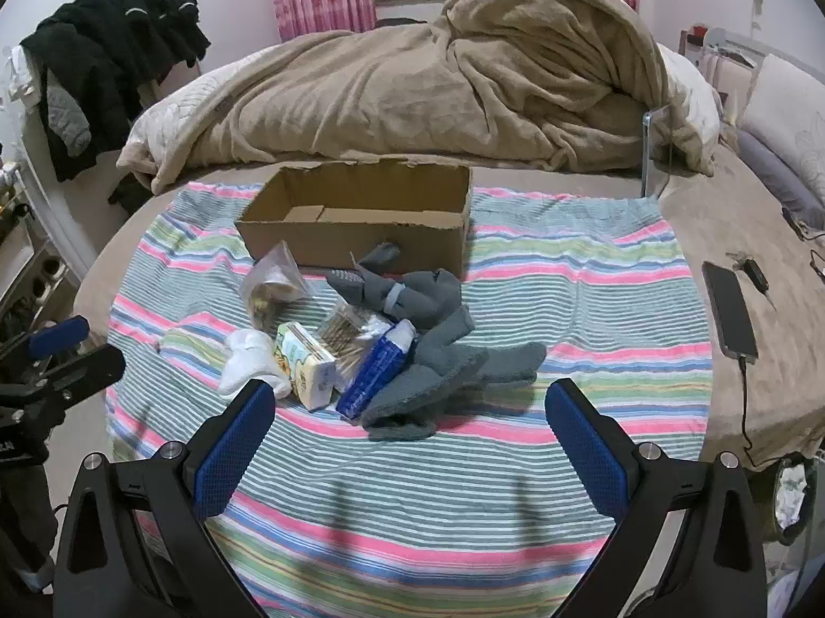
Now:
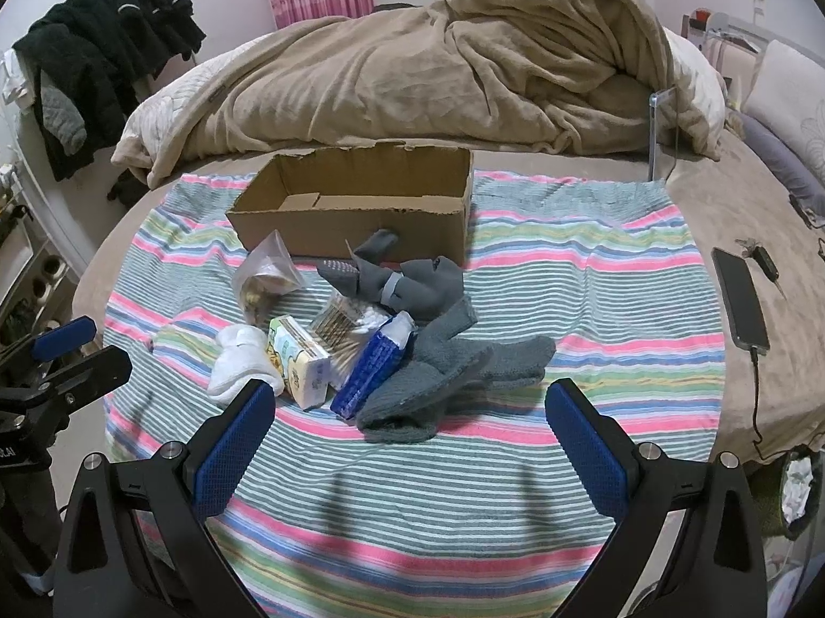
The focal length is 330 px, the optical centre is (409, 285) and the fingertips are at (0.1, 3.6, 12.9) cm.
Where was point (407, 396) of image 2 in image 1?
[409, 395]
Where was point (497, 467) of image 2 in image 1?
[492, 463]
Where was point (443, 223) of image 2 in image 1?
[443, 237]
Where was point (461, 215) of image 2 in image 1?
[461, 230]
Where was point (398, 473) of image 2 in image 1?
[400, 468]
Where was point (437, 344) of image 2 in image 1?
[437, 349]
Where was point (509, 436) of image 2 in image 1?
[504, 435]
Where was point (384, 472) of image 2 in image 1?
[386, 467]
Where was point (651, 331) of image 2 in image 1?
[640, 340]
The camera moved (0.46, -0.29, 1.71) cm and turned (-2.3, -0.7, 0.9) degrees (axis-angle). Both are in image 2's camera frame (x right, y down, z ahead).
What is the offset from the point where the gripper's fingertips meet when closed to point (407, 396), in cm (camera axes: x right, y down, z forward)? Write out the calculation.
Match in image 1: (409, 395)
Lens distortion: small
Corrected for the turn = (409, 395) rotated by (2.3, 0.7, -0.9) degrees = (415, 380)
Disparity in y = 380 - 396 = -16 px
Pixels from centre = 380 - 285 = 95 px
Depth = (focal length * move down - pixels from centre * move ahead) / disparity = (330 * (-0.29) - 95 * 1.71) / (-16) = (-95.7 - 162.45) / (-16) = -258.15 / (-16) = 16.1 cm
Right of the camera ~ -0.1 cm
Down from the camera ~ 5.7 cm
From the fingertips = (right, down, depth) - fingertips = (-0.1, 5.7, 16.1) - (0.1, 3.6, 12.9) = (-0.2, 2.1, 3.2) cm
Between the fingers? no
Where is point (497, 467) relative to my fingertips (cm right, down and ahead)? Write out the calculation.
Match in image 1: (492, 463)
Lens distortion: large, but it has little effect on this depth
Corrected for the turn = (492, 463) rotated by (2.3, 0.7, -0.9) degrees = (497, 445)
Disparity in y = 445 - 467 = -22 px
Pixels from centre = 445 - 285 = 160 px
Depth = (focal length * move down - pixels from centre * move ahead) / disparity = (330 * (-0.29) - 160 * 1.71) / (-22) = (-95.7 - 273.6) / (-22) = -369.3 / (-22) = 16.8 cm
Right of the camera ~ 5.1 cm
Down from the camera ~ 10.7 cm
From the fingertips = (right, down, depth) - fingertips = (5.1, 10.7, 16.8) - (0.1, 3.6, 12.9) = (5.0, 7.1, 3.9) cm
Between the fingers? no
